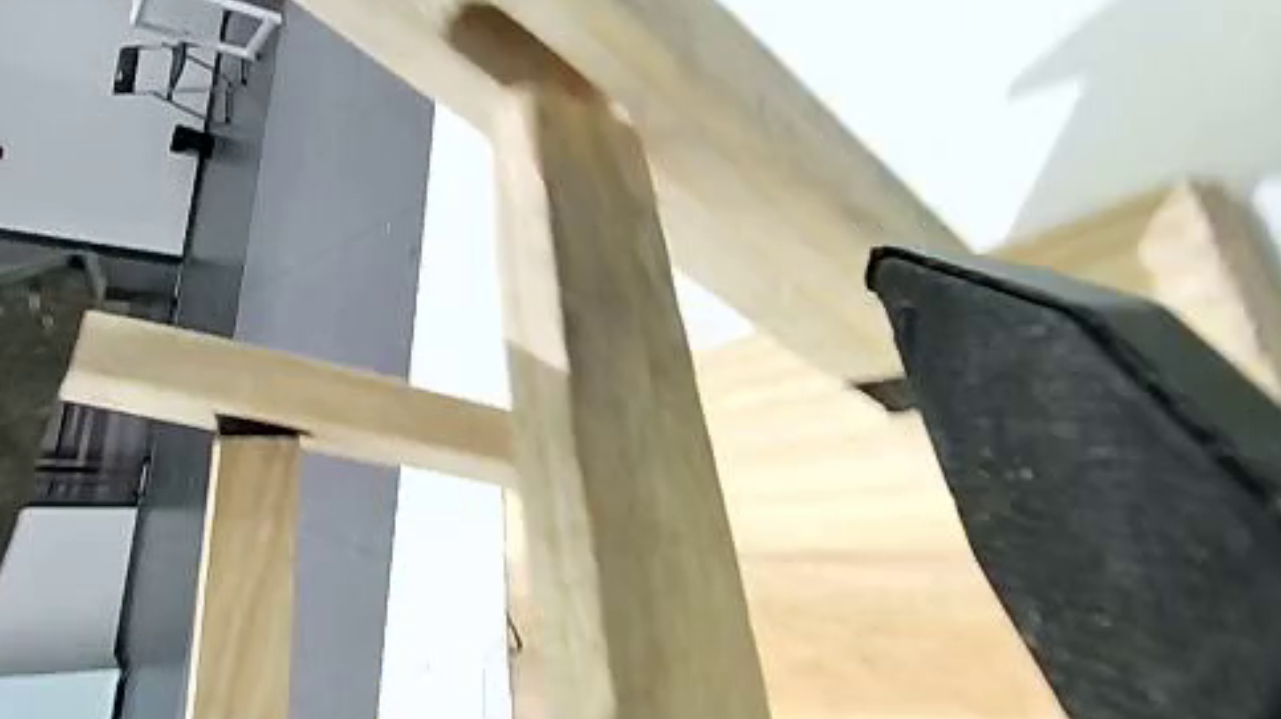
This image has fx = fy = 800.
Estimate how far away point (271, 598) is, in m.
0.25
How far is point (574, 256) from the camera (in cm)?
10.1
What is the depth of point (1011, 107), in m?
0.20
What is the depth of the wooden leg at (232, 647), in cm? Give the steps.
Real size ≈ 2.9 cm
Endpoints: (191, 645), (291, 652)
Apparent size = √((291 - 191)² + (652 - 645)²) = 100 px
Distance from the camera = focal length × real size / apparent size = 800 × 2.9 / 100 = 23.2 cm
